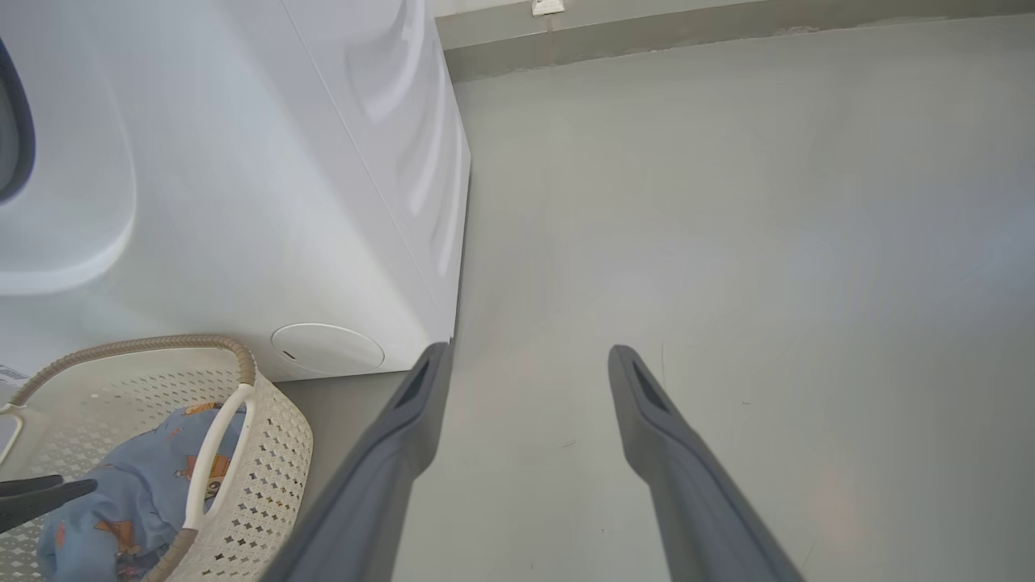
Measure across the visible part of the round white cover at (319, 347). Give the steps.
Actual span ≈ 10.3 cm
Edge pixels: (274, 332), (378, 367)
Span in the image = √((378 − 274)² + (367 − 332)²) = 110 px
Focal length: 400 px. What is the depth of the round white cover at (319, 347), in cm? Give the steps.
Distance = focal length × actual span ÷ span in the image = 400 × 10.3 ÷ 110 = 37.5 cm
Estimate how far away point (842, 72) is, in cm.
67.7
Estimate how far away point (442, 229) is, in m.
0.456
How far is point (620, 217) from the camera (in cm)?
54.9
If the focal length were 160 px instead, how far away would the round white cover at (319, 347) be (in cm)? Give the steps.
Distance = focal length × actual span ÷ span in the image = 160 × 10.3 ÷ 110 = 15.0 cm
